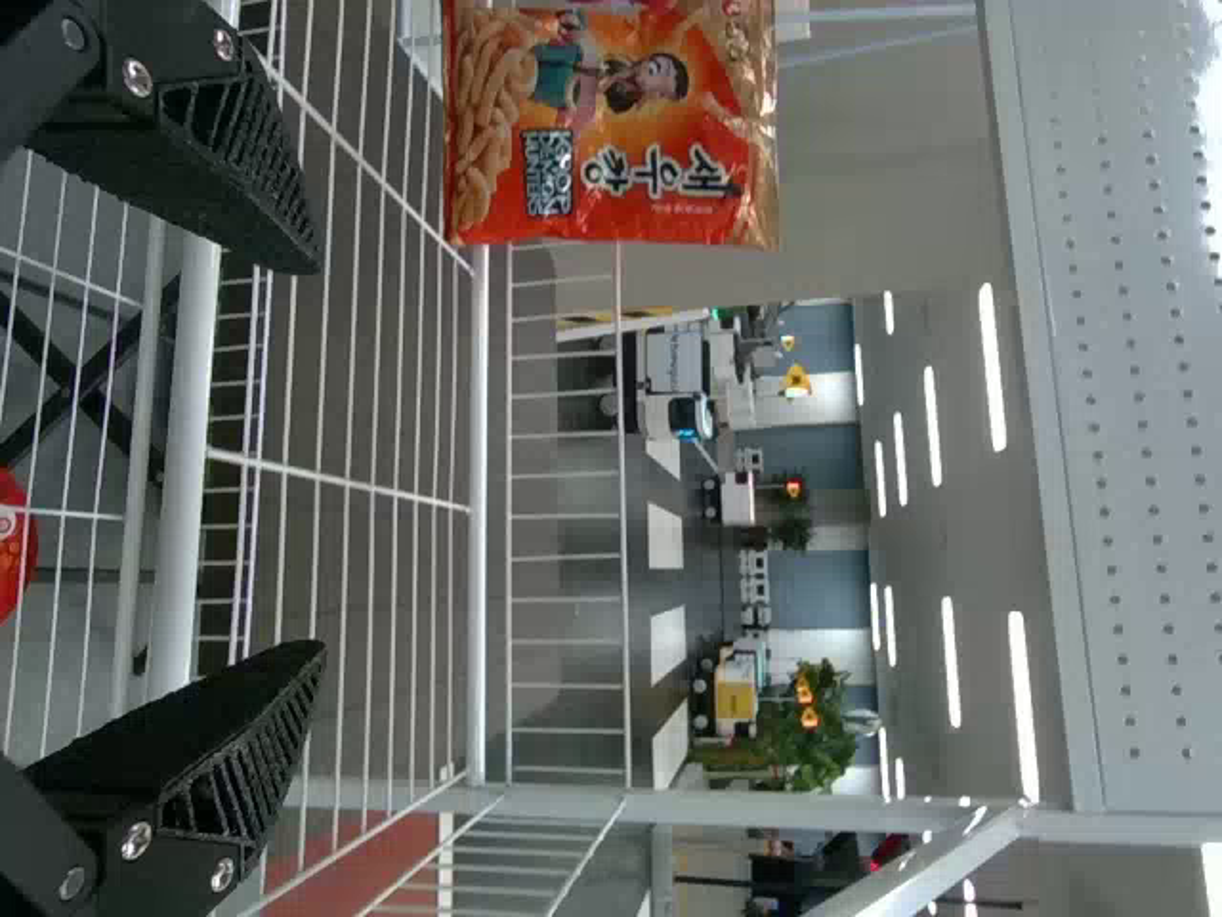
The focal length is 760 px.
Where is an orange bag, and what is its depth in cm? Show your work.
Pixel: (611, 125)
Endpoints: (445, 125), (774, 125)
Span in pixels = 774 − 445 = 329 px
Actual span ≈ 20.5 cm
Depth = focal length × actual span / span in pixels = 760 × 20.5 / 329 = 47.4 cm
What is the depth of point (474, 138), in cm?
46.2
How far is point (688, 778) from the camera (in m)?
6.713
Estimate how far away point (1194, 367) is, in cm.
41.7
